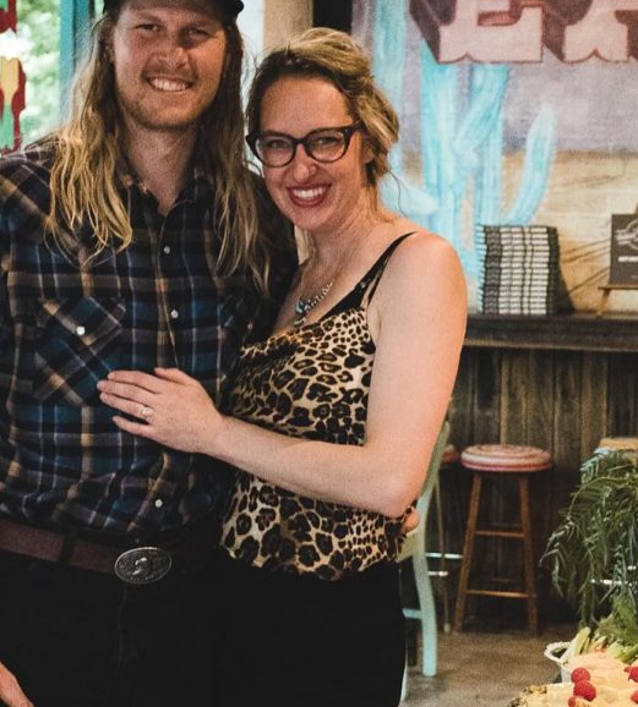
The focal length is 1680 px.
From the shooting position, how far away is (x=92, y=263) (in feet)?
6.98

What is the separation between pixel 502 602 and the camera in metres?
6.92

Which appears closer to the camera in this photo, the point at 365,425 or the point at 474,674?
the point at 365,425

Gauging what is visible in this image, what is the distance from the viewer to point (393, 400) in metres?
2.12

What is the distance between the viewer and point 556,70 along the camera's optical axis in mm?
6756

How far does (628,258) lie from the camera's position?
659 cm

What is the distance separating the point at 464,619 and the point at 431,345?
472 cm

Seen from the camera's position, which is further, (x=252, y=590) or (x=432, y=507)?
(x=432, y=507)

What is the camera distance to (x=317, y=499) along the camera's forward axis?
7.01 feet

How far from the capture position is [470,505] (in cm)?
667

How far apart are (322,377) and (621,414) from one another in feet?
15.4

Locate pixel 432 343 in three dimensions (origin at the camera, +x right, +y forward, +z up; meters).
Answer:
(0.15, 2.16, 0.01)

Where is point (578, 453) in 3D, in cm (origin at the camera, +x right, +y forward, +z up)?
(105, 678, -40)

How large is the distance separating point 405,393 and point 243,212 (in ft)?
1.13

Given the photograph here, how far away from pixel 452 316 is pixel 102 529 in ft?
1.73

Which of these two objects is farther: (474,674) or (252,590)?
(474,674)

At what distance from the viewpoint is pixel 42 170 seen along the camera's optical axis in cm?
215

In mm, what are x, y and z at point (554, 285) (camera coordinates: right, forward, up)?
(932, 6610, 269)

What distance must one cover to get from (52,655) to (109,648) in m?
0.07

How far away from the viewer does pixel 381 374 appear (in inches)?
84.5

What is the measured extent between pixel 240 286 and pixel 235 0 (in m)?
0.39
